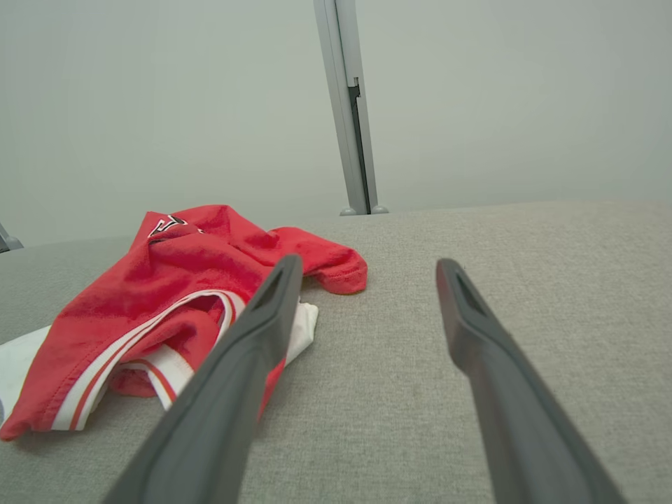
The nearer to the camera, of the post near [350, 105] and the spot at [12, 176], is the post near [350, 105].
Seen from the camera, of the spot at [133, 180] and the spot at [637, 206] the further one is the spot at [133, 180].
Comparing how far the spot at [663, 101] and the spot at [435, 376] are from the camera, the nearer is the spot at [435, 376].
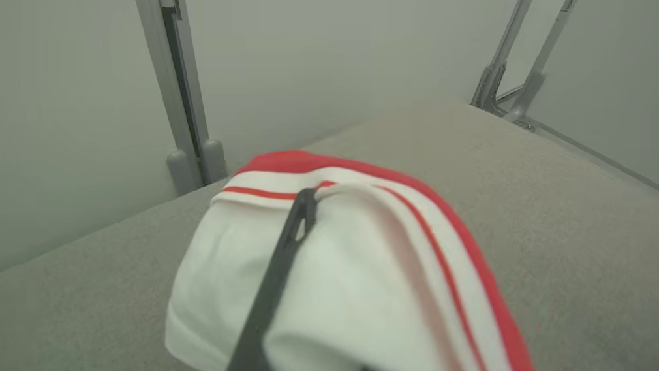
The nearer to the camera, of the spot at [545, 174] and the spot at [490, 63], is the spot at [545, 174].
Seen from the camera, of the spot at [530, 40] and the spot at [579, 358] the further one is the spot at [530, 40].
